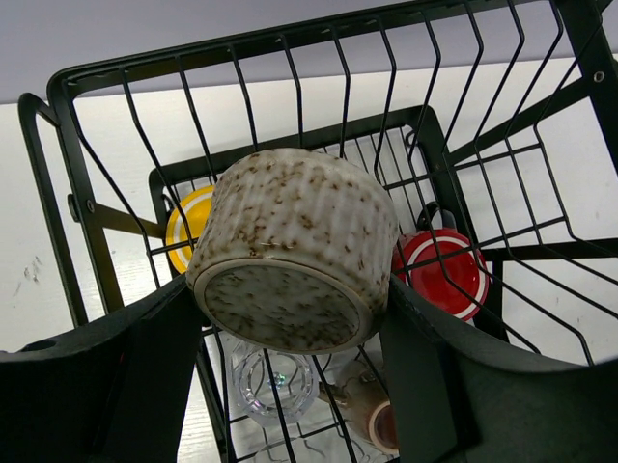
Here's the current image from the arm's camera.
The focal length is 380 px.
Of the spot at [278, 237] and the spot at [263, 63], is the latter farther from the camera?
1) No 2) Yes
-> 2)
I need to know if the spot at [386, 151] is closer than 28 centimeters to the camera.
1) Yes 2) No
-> 2)
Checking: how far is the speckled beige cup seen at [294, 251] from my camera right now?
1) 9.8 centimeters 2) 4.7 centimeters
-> 1)
